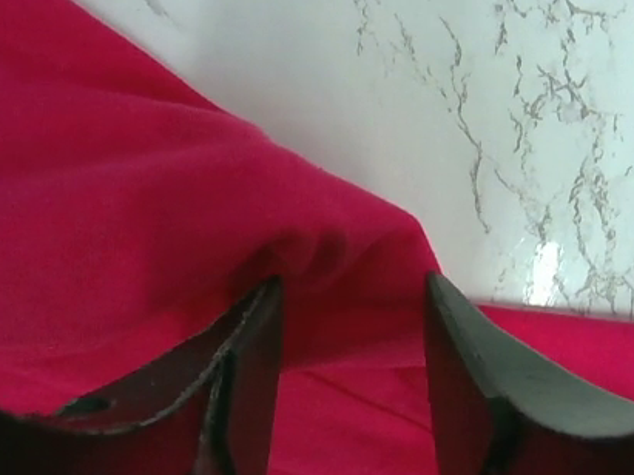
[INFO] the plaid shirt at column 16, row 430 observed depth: Plaid shirt not visible.
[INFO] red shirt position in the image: column 87, row 198
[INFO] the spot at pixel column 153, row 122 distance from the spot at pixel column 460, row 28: 97 millimeters.
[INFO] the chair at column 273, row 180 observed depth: No chair in this image.
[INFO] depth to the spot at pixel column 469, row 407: 87 millimeters.
